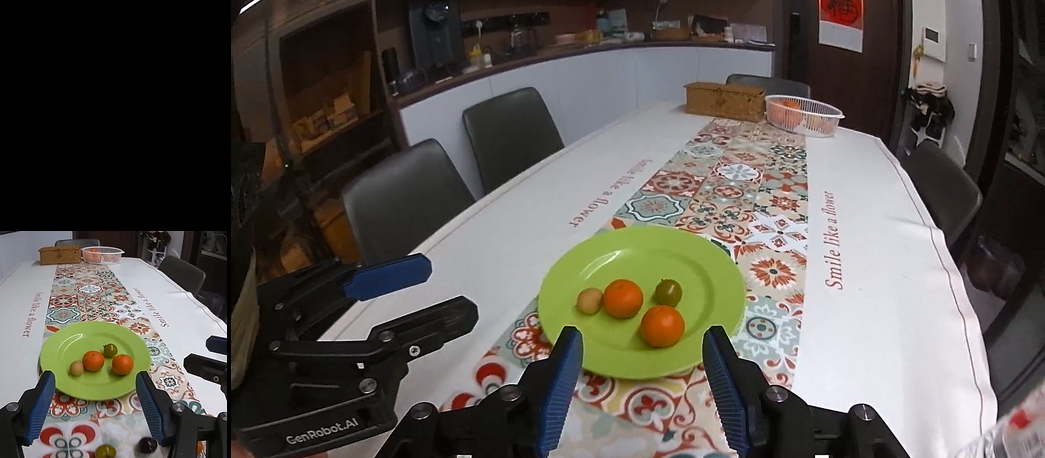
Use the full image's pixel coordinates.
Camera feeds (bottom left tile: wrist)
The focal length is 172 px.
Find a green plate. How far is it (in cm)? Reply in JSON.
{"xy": [86, 386], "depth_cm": 28.0}
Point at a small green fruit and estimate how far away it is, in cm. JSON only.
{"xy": [111, 350], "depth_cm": 33.8}
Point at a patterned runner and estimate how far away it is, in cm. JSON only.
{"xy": [89, 297], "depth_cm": 58.6}
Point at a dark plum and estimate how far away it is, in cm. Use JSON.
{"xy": [147, 445], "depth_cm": 18.7}
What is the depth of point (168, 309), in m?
0.537
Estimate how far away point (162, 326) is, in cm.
45.4
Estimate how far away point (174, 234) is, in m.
1.745
